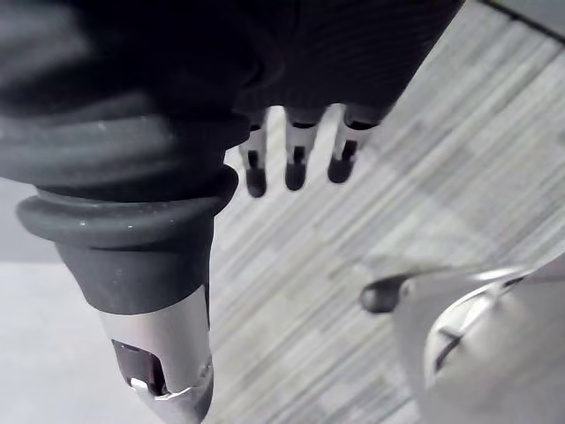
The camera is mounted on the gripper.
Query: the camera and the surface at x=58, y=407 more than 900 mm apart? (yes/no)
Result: No.
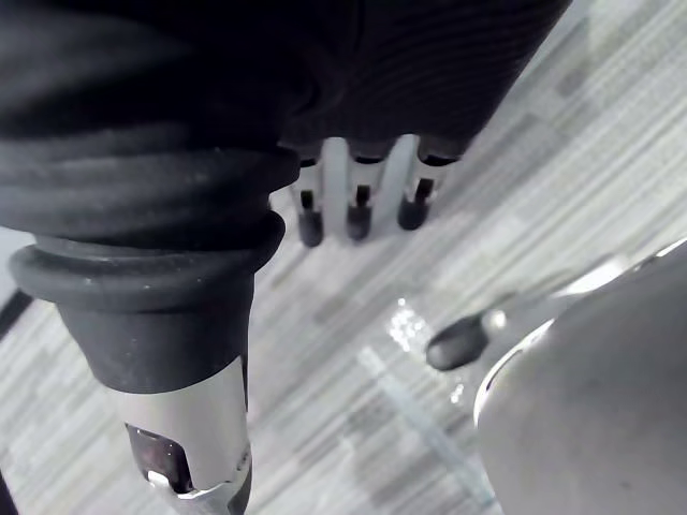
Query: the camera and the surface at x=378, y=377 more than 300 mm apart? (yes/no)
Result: Yes.
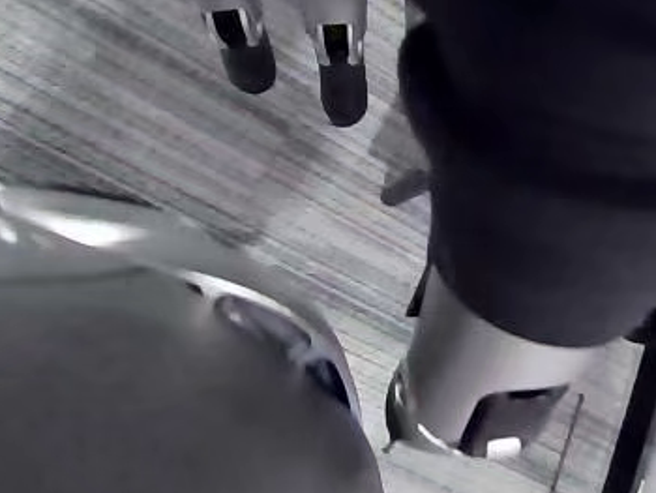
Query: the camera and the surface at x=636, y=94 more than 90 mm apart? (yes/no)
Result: No.
